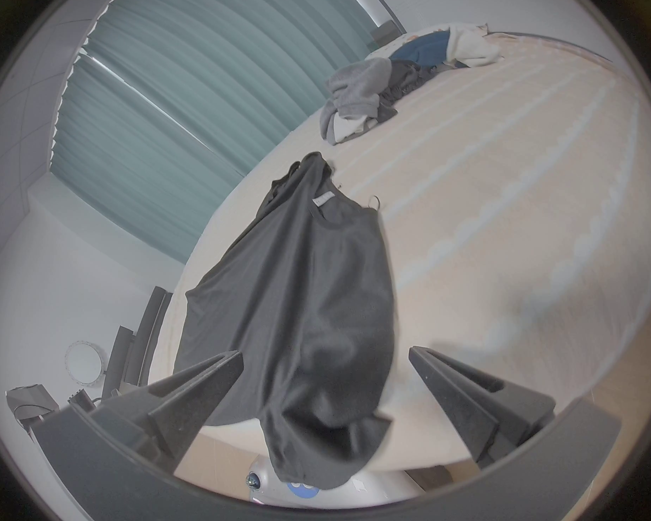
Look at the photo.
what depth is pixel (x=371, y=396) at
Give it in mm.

about 101 mm

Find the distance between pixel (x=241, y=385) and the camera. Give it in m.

about 0.187 m

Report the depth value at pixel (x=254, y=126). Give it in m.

about 1.248 m

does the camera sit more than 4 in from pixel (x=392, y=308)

yes

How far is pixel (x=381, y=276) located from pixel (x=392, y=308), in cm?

about 2.8 cm

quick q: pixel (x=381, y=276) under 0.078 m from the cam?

no

